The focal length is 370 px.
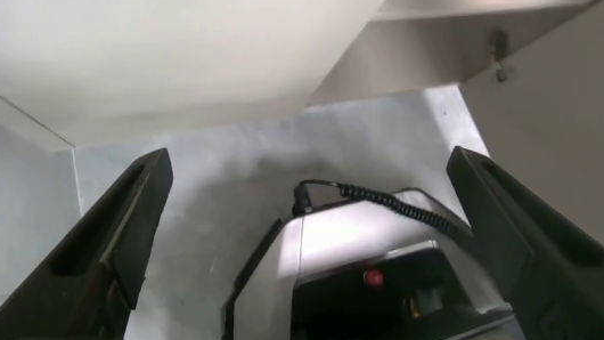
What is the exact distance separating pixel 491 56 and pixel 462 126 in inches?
10.01

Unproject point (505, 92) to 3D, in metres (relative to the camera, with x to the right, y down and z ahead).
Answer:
(0.386, -0.146, 0.722)

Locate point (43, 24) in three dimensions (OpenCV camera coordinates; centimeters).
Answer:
(-19.2, -10.8, 26.5)

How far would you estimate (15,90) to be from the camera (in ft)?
1.104

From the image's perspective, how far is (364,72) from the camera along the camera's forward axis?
0.747 meters

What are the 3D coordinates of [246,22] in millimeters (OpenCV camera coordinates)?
(-52, -136, 343)

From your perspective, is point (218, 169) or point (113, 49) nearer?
point (113, 49)

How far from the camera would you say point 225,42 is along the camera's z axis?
36.7cm

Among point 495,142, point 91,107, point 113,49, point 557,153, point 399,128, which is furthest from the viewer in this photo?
point 399,128

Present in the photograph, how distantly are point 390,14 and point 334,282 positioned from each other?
379 mm

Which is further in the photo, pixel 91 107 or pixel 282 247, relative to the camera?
pixel 282 247

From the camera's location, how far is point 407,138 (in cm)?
89.6

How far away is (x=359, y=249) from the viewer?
22.93 inches

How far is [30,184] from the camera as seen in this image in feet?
1.592

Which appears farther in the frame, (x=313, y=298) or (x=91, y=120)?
(x=313, y=298)

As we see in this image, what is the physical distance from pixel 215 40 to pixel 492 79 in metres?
0.594

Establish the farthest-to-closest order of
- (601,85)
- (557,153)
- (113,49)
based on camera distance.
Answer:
(557,153)
(601,85)
(113,49)

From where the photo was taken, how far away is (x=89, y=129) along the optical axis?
47.7 cm

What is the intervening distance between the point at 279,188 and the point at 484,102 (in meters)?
0.458

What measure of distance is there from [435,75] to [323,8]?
0.511 m

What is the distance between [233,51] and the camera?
389 mm

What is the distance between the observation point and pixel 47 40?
0.925 feet

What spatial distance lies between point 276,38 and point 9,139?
35.3cm
